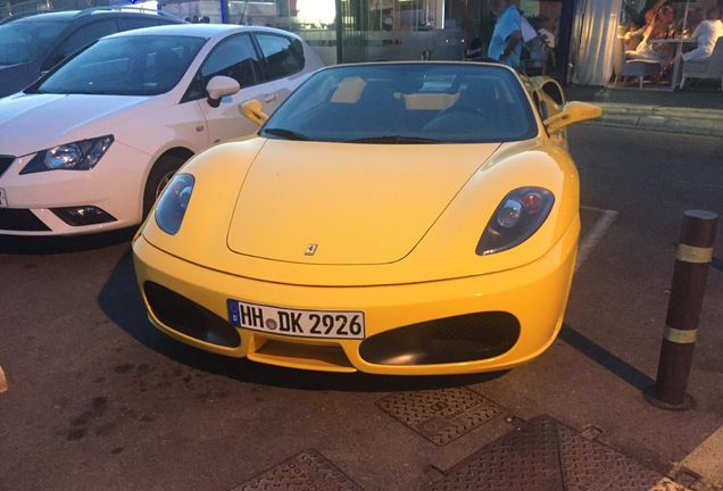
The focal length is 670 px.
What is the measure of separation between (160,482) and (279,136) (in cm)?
200

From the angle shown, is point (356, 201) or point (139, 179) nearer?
point (356, 201)

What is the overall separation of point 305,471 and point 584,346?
5.17ft

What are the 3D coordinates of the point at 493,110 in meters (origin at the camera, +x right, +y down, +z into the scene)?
(0.74, -0.75, 3.74)

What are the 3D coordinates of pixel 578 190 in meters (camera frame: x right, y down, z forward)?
(1.01, -0.26, 3.11)

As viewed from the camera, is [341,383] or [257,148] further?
[257,148]

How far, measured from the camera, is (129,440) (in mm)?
2508

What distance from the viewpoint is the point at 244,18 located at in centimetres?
1697

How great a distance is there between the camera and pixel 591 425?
256cm

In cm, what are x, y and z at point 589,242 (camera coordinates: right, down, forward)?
(159, -2, 466)

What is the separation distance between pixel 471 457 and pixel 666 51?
447 inches

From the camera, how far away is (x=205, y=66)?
17.2ft

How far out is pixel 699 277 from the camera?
8.20 ft

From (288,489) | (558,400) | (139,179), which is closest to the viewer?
(288,489)

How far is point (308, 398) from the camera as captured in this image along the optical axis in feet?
9.12

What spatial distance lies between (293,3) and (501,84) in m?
13.0

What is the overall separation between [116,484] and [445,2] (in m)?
14.3

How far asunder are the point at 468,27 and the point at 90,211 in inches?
471

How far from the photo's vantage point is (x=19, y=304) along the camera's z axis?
378cm

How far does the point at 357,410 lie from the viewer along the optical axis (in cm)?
269

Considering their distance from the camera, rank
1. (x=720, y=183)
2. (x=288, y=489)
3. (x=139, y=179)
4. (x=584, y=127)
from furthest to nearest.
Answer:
1. (x=584, y=127)
2. (x=720, y=183)
3. (x=139, y=179)
4. (x=288, y=489)

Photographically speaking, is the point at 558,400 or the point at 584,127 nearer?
the point at 558,400

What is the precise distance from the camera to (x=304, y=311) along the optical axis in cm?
244
